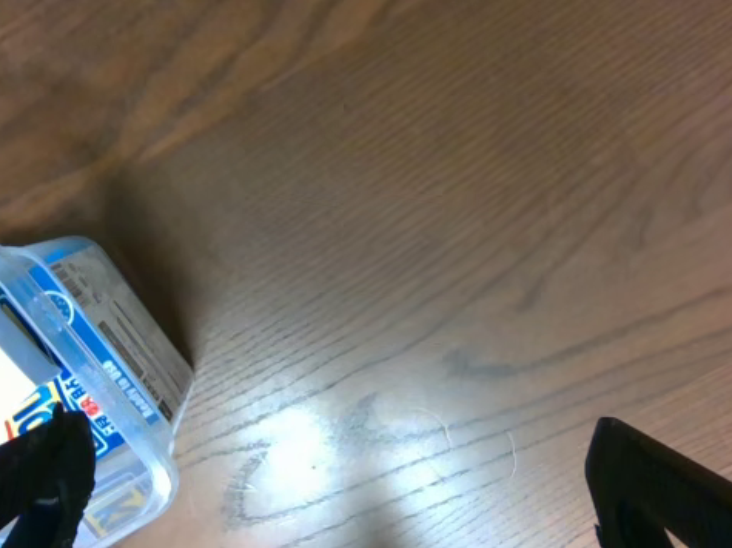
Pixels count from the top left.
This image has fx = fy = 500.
(1) Next: depth of the surface at (292, 119) minus depth of the surface at (56, 516). Measure in cm.
Solution: 18.1
(2) need distance the surface at (292, 119) to the surface at (538, 85)
Measure in cm.
Solution: 13.3
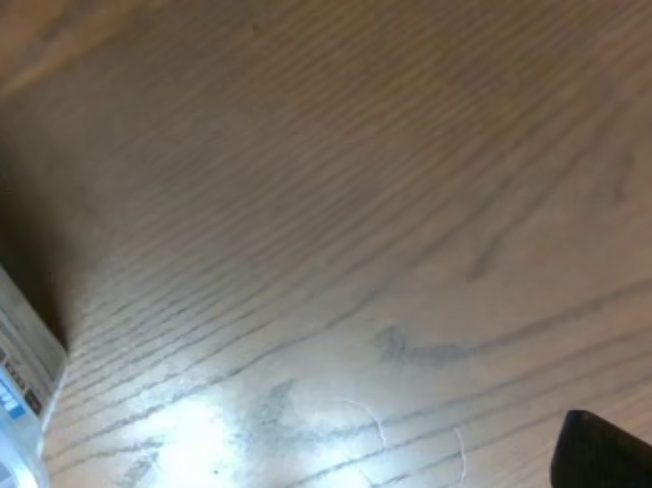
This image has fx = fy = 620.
(3) need distance the surface at (557, 29) to the surface at (333, 188)
Measure in cm.
Solution: 12.1
